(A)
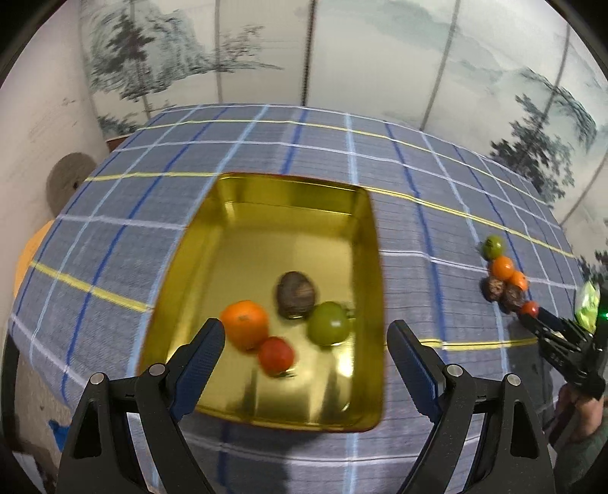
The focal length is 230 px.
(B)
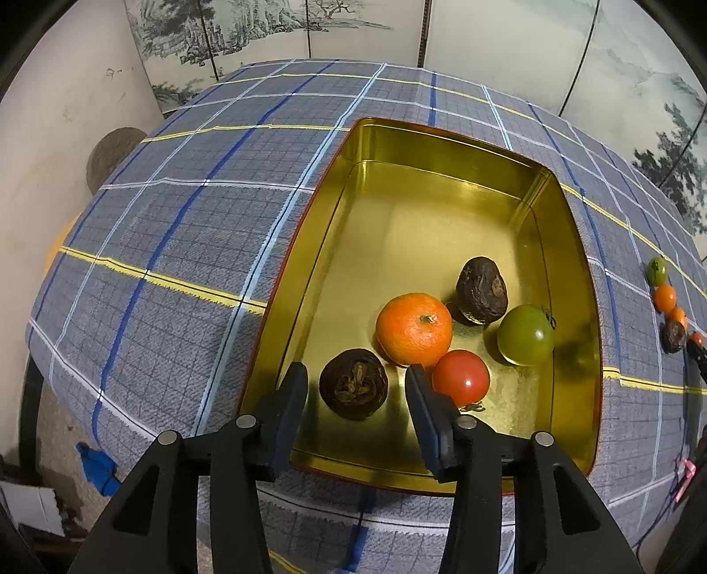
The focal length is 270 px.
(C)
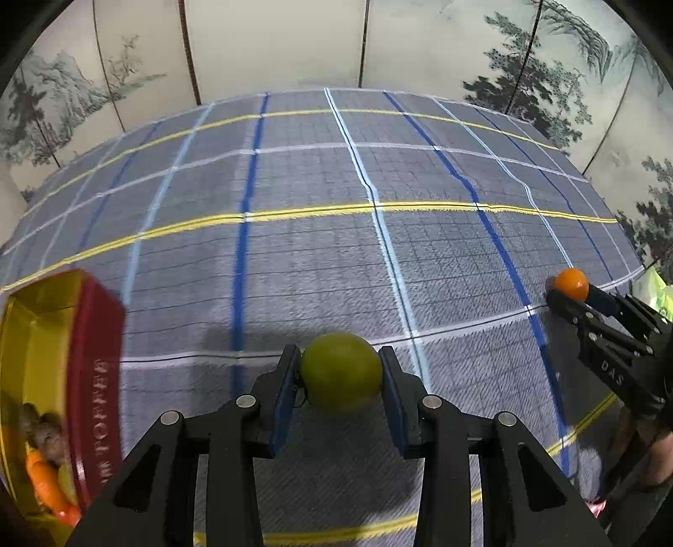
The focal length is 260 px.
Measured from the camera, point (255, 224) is 18.7 cm away.
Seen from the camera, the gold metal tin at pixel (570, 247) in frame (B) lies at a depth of 14.6 cm.
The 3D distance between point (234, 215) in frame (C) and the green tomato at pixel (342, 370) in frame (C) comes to 15.7 cm.
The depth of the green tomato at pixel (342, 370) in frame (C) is 9.3 cm.
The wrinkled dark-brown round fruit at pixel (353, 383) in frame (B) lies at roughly 12.4 cm from the camera.
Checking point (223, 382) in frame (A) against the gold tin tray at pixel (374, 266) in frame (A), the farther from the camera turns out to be the gold tin tray at pixel (374, 266) in frame (A).
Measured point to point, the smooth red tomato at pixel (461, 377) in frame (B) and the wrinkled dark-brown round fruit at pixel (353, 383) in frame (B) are 5.2 cm apart.
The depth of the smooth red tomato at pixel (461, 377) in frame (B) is 12.2 cm.
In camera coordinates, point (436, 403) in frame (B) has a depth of 8.5 cm.
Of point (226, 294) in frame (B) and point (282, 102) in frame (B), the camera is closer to point (226, 294) in frame (B).
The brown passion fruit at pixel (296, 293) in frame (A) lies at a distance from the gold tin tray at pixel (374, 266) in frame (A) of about 7.5 cm.
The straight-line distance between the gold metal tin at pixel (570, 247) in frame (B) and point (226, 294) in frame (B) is 24.4 cm.
